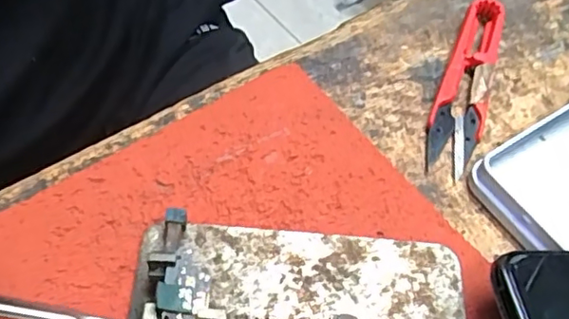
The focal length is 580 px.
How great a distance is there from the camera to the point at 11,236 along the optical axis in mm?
209

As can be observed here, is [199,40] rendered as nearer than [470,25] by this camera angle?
No

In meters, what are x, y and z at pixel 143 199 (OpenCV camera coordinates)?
(-0.055, 0.016, 0.225)

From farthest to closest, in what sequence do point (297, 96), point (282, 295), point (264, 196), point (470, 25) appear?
point (470, 25) > point (297, 96) > point (264, 196) > point (282, 295)

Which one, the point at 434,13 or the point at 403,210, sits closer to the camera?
the point at 403,210

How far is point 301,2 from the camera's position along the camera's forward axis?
1.35m

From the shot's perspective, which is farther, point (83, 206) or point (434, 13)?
point (434, 13)

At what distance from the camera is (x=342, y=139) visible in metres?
0.25

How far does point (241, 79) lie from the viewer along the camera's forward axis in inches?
10.62

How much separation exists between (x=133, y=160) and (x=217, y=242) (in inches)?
2.02

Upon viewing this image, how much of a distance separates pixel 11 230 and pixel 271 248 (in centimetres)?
9.6

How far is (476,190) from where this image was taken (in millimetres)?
244

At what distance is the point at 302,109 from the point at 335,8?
1115mm

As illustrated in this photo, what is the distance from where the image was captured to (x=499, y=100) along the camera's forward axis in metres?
0.28

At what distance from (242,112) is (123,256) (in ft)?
0.27

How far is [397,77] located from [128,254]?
150 millimetres

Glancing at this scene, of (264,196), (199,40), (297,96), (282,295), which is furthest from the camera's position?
(199,40)

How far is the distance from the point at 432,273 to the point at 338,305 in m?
0.04

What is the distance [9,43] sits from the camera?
11.53 inches

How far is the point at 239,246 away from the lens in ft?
0.70

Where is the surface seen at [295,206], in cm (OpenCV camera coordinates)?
(0.4, 1.9, 23.0)

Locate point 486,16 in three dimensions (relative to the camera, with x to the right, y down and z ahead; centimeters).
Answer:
(9.8, -6.9, 29.4)

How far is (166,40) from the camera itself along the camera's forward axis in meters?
0.41
